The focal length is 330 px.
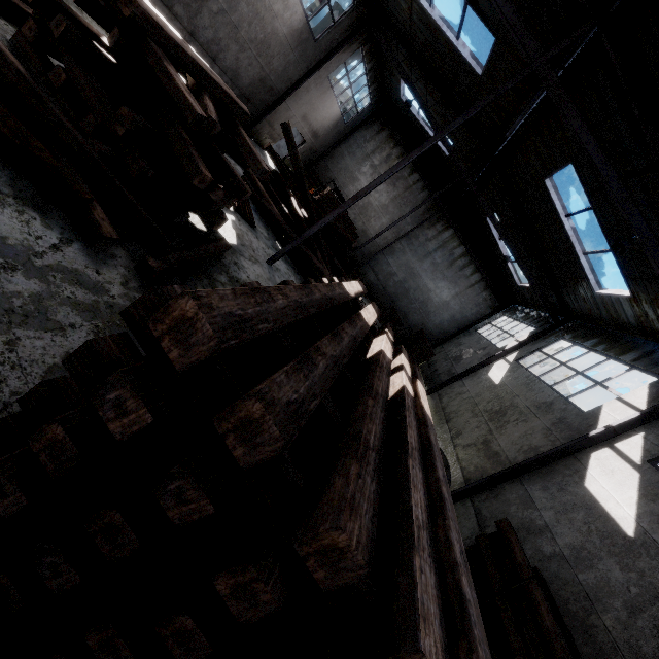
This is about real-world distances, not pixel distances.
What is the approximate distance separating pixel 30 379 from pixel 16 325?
48 cm

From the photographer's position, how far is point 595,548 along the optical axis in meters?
5.75

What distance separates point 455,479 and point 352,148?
21.7m

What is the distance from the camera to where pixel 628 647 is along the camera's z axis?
14.5 ft

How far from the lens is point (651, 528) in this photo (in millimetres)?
5531

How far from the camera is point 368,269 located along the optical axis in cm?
2408

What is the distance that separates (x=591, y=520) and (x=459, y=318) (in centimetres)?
1814

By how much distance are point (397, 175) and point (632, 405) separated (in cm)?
1927

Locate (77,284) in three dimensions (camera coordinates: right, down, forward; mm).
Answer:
(-2544, -453, 3330)

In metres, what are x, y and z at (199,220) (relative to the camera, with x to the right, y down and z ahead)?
(-2.59, -2.16, 6.55)

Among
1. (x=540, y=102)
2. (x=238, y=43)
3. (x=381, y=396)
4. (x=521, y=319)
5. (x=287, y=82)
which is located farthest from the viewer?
(x=521, y=319)

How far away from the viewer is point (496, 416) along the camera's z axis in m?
11.2

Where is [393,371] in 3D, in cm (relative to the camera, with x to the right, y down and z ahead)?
(98, 63, 501)

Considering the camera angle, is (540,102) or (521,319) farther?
(521,319)

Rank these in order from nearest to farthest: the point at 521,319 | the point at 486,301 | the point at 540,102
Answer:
1. the point at 540,102
2. the point at 521,319
3. the point at 486,301

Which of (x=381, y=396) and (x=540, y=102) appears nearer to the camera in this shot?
(x=381, y=396)

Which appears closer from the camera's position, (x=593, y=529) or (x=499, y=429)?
(x=593, y=529)

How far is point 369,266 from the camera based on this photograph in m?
24.0

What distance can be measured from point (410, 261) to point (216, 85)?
1946cm

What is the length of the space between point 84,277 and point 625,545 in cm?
886

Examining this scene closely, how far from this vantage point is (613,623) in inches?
186

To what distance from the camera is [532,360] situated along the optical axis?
39031 mm

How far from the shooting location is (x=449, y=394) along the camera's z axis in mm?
15086
